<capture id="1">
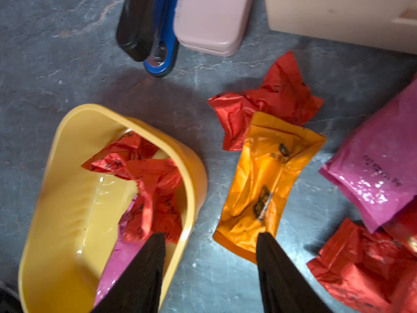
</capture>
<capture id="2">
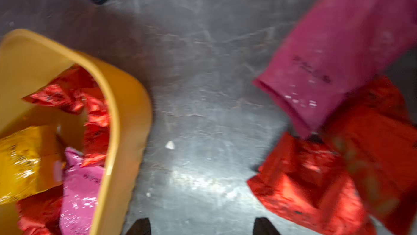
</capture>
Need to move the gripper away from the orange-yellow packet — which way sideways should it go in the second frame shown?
right
